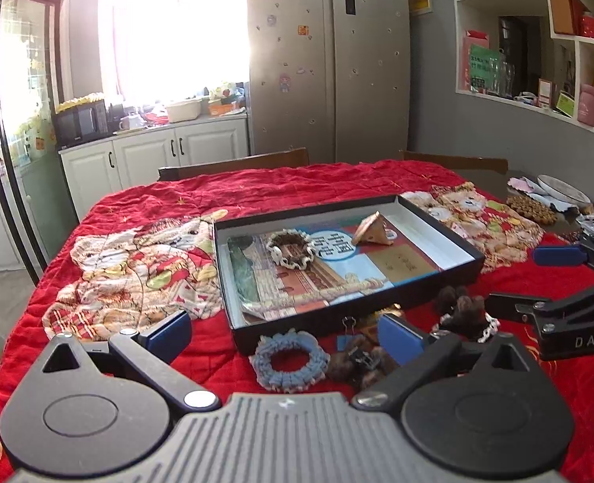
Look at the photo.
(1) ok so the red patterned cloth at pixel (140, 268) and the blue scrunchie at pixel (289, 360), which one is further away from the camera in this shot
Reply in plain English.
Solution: The red patterned cloth lies farther out.
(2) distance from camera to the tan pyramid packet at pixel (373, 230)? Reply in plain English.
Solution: Maybe 40.8 cm.
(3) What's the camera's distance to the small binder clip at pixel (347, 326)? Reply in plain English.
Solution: Approximately 27.5 cm.
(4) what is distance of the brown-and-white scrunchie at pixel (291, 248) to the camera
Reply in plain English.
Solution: Approximately 41.4 cm.
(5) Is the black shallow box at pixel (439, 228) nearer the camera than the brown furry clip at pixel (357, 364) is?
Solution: No.
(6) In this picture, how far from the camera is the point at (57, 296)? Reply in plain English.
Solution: Looks like 31.3 cm.
